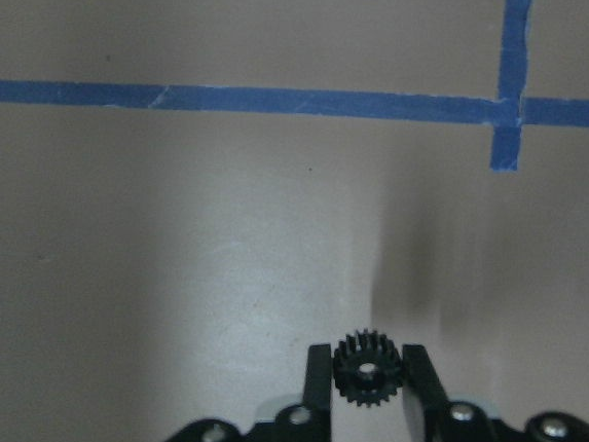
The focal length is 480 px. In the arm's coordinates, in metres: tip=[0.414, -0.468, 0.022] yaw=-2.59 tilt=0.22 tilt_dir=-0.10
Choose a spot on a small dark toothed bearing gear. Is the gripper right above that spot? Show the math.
Small dark toothed bearing gear: at (366, 359)
Going straight down, the gripper lands at: (366, 374)
Offset right in the picture ≈ 0.002 m
Offset up in the picture ≈ 0.011 m
Picture right, in the arm's axes = (cos(yaw), sin(yaw)) = (cos(-2.59), sin(-2.59)) = (-0.852, -0.524)
Picture up, in the arm's axes = (-sin(yaw), cos(yaw)) = (0.524, -0.852)
Move = offset right × picture right + offset up × picture up = 0.002 × (-0.852, -0.524) + 0.011 × (0.524, -0.852) = (0.004, -0.010) m
Target = tip + move = (0.414, -0.468) + (0.004, -0.010) = (0.418, -0.478) m
Length of the move = √(0.004² + (-0.010)²) = 0.011 m
Lined up (within 0.02 m)? 0.011 < 0.02, so yes
